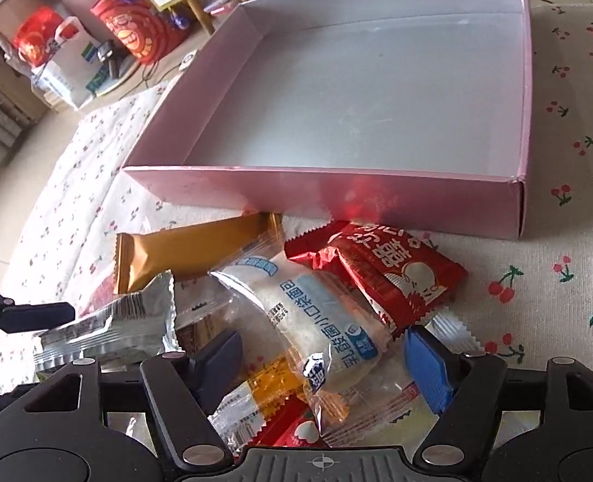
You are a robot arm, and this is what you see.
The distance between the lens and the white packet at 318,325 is 15.1cm.
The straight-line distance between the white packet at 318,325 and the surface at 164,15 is 153.3cm.
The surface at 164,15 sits 130.3cm from the camera.
